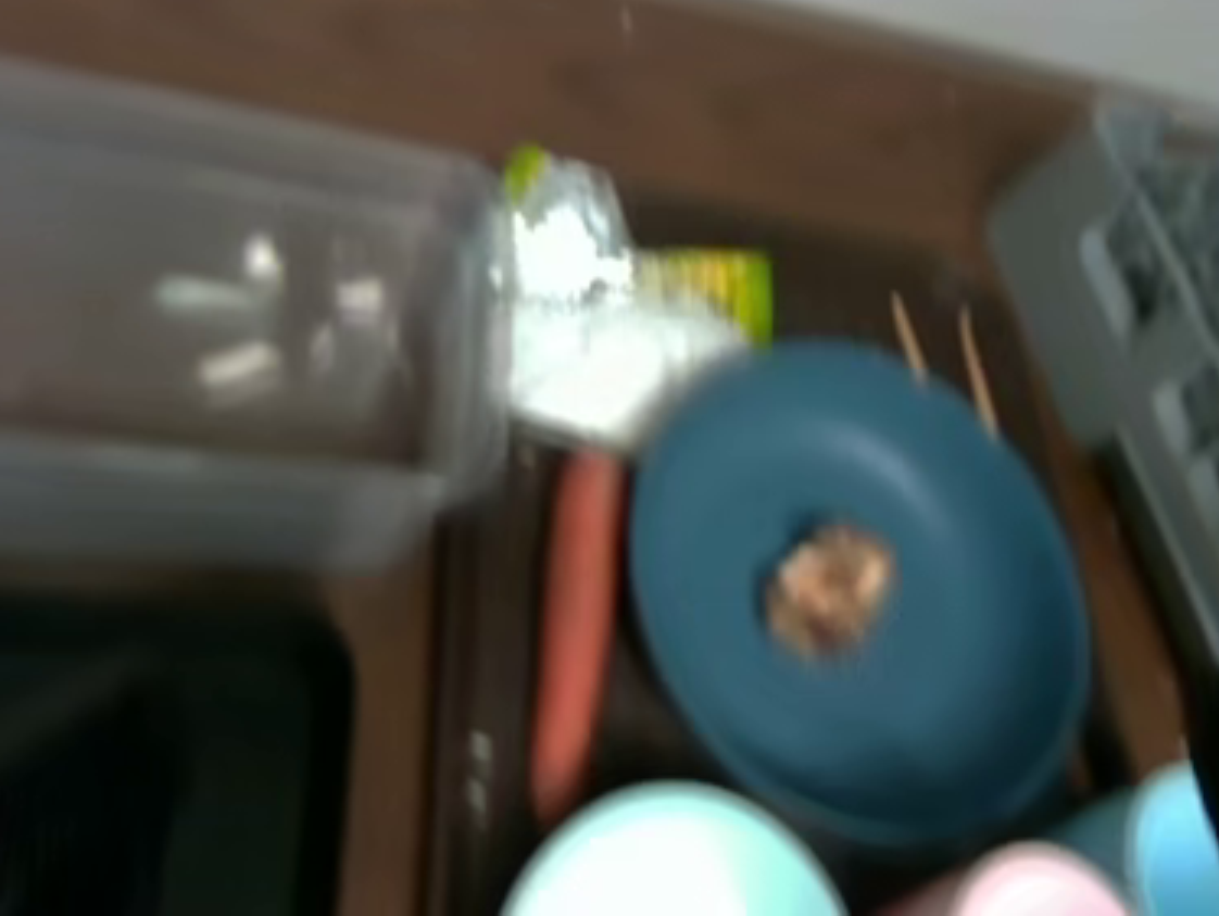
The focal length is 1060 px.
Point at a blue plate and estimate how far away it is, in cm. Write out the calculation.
Pixel: (901, 741)
Edge pixels: (743, 367), (976, 834)
Size in the image = √((976 - 743)² + (834 - 367)²) = 522 px
Real size ≈ 19.9 cm
Distance from the camera = focal length · real size / size in the image = 1060 · 19.9 / 522 = 40.4 cm
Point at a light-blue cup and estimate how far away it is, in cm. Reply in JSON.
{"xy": [669, 852], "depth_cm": 34.6}
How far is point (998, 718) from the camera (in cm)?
43.4
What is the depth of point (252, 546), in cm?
35.7
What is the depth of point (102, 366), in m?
0.391
